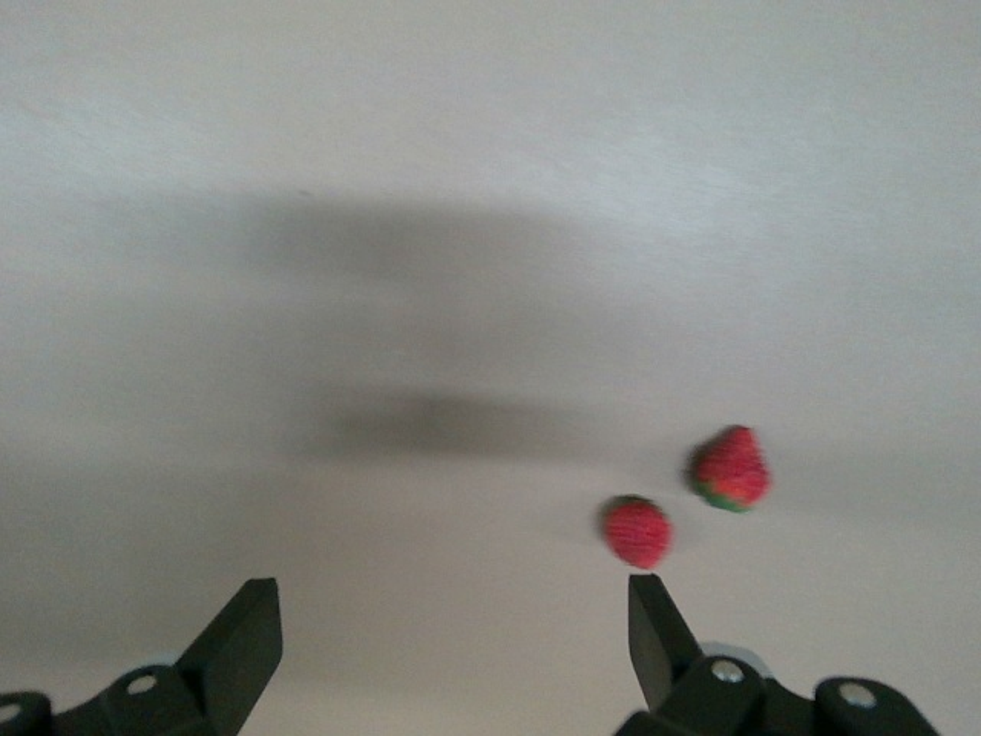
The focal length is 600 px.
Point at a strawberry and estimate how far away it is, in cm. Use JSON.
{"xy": [730, 474], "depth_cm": 26.4}
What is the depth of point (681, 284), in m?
0.266
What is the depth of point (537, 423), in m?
0.288
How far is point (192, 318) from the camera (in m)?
0.288
